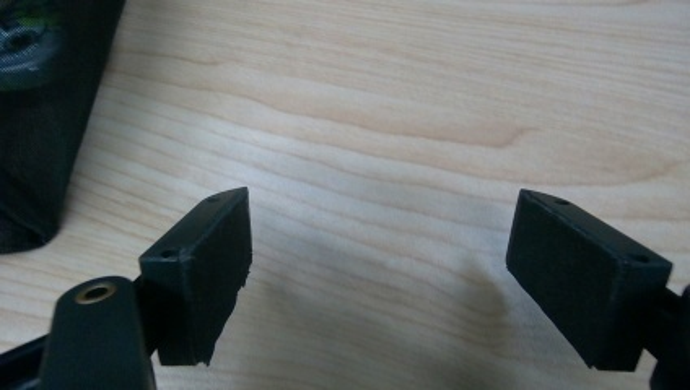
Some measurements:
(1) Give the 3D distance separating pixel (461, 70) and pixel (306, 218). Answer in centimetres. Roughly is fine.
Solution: Best guess: 9 cm.
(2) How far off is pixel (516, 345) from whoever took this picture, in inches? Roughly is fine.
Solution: 4 in, roughly.
